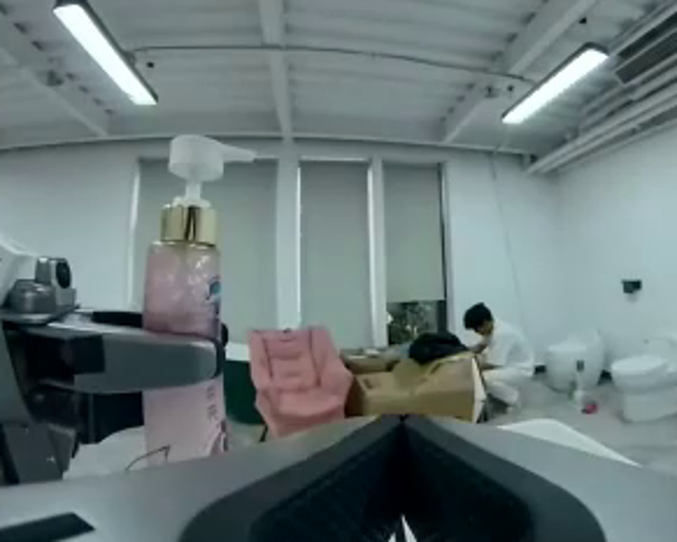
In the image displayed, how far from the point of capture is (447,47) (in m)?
2.15

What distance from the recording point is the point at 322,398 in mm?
2352

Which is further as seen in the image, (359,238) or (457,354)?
(359,238)

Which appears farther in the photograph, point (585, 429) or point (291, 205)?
point (291, 205)

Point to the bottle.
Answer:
(182, 266)

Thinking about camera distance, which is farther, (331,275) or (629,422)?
(331,275)

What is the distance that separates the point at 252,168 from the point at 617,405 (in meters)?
4.18

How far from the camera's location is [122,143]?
357.4 cm

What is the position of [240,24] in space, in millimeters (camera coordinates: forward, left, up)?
(2030, 713, 1592)

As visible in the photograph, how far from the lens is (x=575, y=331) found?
3.50m

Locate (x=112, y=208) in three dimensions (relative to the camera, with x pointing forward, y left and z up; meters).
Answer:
(3.542, 2.414, 0.610)

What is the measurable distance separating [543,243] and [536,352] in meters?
1.29

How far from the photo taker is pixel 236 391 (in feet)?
9.40

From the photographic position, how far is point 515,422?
98.40 inches

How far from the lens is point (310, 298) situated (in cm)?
369.8

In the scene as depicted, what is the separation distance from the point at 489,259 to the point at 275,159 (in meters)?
2.57

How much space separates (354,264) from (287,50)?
222.3 cm

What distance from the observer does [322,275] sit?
371.3 cm
